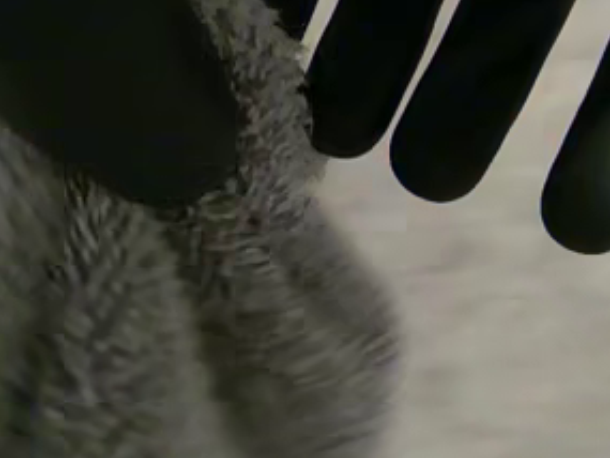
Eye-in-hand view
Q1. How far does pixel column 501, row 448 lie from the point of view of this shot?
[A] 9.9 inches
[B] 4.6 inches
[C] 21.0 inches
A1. [C] 21.0 inches

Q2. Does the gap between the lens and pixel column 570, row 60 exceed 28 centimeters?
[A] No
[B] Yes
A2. [B] Yes

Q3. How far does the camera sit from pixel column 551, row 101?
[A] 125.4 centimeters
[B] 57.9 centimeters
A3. [B] 57.9 centimeters

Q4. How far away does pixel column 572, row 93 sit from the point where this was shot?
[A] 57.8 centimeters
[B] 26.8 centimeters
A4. [A] 57.8 centimeters

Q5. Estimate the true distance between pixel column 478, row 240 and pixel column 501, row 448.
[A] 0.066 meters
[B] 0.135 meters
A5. [B] 0.135 meters

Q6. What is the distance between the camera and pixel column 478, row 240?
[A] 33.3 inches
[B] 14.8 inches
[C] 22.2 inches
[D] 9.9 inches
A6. [C] 22.2 inches

